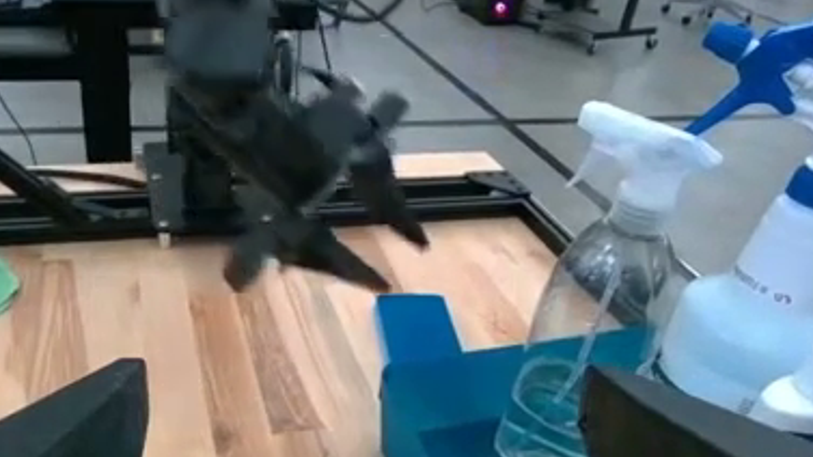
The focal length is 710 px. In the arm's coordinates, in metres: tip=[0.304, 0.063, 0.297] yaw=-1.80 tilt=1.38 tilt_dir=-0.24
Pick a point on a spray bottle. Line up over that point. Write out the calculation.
Spray bottle: at (749, 324)
Going straight down, the gripper lands: below the picture
Error right in the picture ≈ 0.253 m
Error up in the picture ≈ 0.237 m
Picture right, in the arm's axes = (cos(yaw), sin(yaw)) = (cos(-1.80), sin(-1.80)) = (-0.227, -0.974)
Picture up, in the arm's axes = (-sin(yaw), cos(yaw)) = (0.974, -0.227)
Move = error right × picture right + error up × picture up = 0.253 × (-0.227, -0.974) + 0.237 × (0.974, -0.227) = (0.173, -0.300) m
Target = tip + move = (0.304, 0.063) + (0.173, -0.300) = (0.477, -0.237) m
Length of the move = √(0.173² + (-0.300)²) = 0.346 m
Lined up to begin with (within 0.02 m)? 0.346 ≥ 0.02, so no
